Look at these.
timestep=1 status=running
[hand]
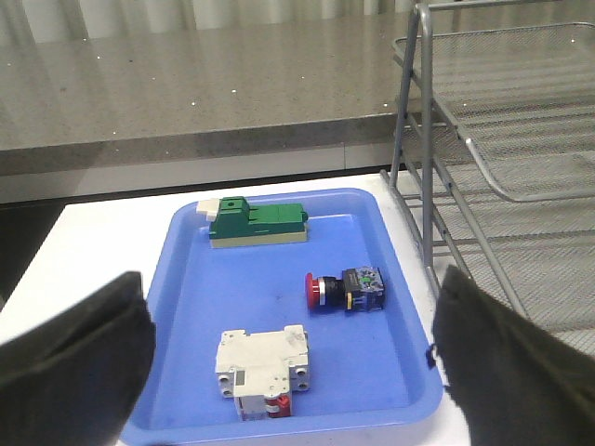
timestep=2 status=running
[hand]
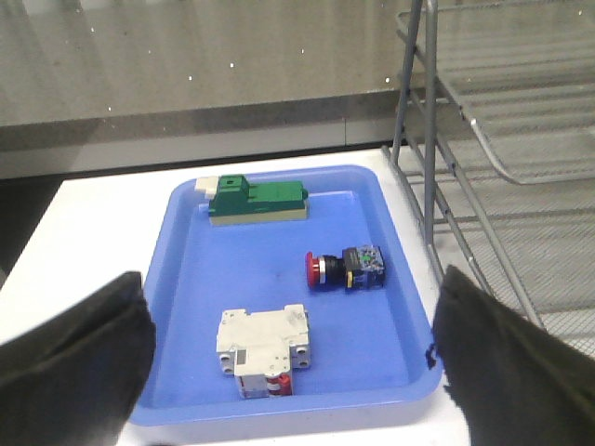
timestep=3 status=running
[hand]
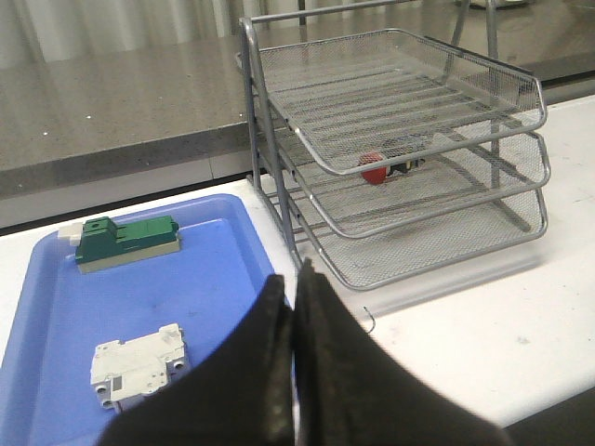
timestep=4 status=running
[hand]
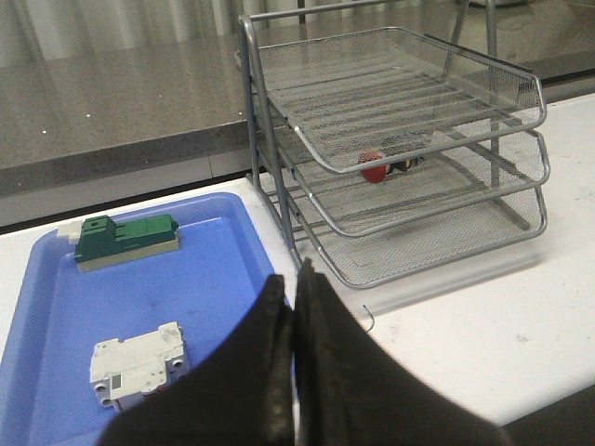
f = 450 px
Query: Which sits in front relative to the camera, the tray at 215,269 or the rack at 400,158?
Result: The rack sits closer.
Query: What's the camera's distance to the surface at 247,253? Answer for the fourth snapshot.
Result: The depth is 0.529 m.
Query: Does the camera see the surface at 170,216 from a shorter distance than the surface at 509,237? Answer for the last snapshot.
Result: No.
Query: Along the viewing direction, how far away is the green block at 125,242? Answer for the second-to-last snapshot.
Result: Depth: 0.550 m.
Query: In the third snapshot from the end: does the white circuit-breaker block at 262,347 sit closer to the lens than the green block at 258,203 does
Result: Yes.
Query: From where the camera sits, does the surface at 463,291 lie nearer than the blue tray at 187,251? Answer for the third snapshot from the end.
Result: Yes.
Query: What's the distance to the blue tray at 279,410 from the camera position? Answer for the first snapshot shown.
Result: I'd say 0.359 m.
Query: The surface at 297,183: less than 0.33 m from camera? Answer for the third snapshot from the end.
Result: No.
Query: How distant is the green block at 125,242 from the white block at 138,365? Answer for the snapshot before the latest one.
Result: That's roughly 0.200 m.
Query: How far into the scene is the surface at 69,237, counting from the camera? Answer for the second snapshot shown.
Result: The camera is 0.565 m from the surface at 69,237.
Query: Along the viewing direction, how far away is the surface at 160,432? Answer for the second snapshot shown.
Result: The depth is 0.361 m.
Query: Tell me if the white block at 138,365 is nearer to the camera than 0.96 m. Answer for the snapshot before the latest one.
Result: Yes.
